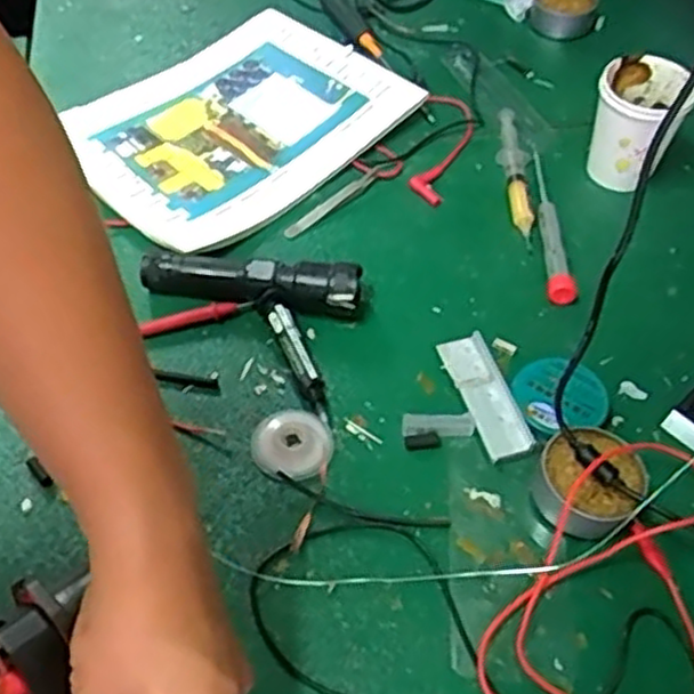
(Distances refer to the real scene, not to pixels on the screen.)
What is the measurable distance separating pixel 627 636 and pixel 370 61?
22.09 inches

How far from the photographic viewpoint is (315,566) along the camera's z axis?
19.62 inches

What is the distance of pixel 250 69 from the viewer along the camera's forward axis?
2.639ft

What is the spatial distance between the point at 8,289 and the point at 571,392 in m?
0.392

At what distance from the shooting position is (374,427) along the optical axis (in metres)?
0.565

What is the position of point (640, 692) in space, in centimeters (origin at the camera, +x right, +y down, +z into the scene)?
(16.2, 19.0, 46.1)

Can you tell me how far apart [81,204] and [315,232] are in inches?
14.77

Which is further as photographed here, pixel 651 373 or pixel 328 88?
pixel 328 88

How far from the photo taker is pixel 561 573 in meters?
0.499

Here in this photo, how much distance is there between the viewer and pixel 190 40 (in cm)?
85.9

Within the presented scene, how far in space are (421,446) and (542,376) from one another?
0.100 meters

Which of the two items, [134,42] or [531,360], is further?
[134,42]

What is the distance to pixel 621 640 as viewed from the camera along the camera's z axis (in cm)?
47.8

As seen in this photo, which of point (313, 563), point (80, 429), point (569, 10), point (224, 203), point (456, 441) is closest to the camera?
point (80, 429)

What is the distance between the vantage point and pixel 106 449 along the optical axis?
322 millimetres

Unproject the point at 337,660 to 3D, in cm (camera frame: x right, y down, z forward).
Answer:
(-0.5, 17.6, 46.6)

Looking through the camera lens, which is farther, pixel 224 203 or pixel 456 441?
pixel 224 203

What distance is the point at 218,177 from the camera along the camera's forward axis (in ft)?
2.326

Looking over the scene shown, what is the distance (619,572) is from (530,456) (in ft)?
0.289

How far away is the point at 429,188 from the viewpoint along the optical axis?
70.8 centimetres

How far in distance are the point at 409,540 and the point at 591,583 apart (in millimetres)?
112

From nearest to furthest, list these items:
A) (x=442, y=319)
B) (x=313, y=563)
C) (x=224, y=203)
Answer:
(x=313, y=563), (x=442, y=319), (x=224, y=203)

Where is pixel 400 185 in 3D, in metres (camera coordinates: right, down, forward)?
(0.046, -0.139, 0.716)
